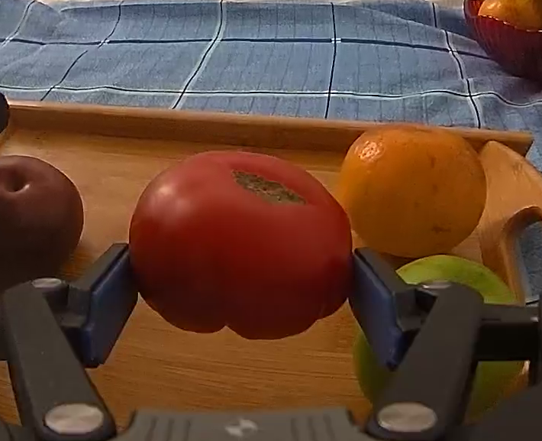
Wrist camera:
How far back from the lens is the spot at 408,289, in inches? No need to be exact. Answer: 4
Can you tell me whether the spot at 211,257 or the spot at 519,93 is closer to the camera? Answer: spot at 211,257
What's the as-the-crow-flies distance from the spot at 167,377 to the spot at 519,93, in inches? No need to be exact. Answer: 14
Which one is less deep in the scene, the spot at 297,17 or the spot at 478,203? Answer: spot at 478,203
Hey, which is nearer the camera, the spot at 169,14 or the spot at 167,377? Answer: spot at 167,377
Between the spot at 408,289 and the spot at 297,17, how far is it, in inches? No need to be exact. Answer: 19
